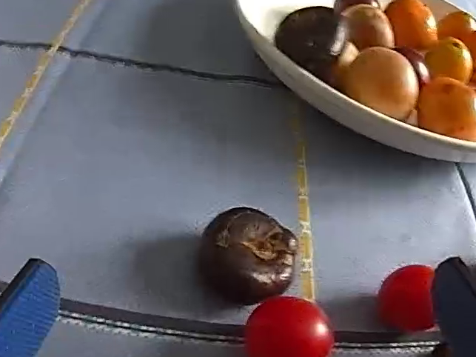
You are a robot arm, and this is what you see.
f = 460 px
<question>will need to grip the big dark fruit located at (249, 252), how wide is it</question>
<answer>I'd estimate 3.8 cm.</answer>
<question>Order the red tomato located at (289, 335) and the big dark fruit located at (249, 252) by distance to the camera: which is closest?</question>
<answer>The red tomato is in front.</answer>
